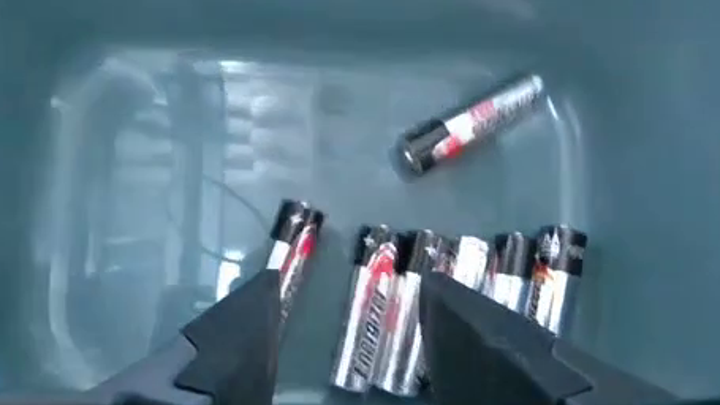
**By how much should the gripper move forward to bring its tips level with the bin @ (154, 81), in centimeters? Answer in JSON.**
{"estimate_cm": 7.8}

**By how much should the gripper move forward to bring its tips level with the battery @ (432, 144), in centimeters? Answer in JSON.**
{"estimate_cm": 6.3}

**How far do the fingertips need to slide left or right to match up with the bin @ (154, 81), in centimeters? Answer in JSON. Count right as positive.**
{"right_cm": -6.2}

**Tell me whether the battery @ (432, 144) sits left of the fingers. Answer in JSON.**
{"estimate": false}

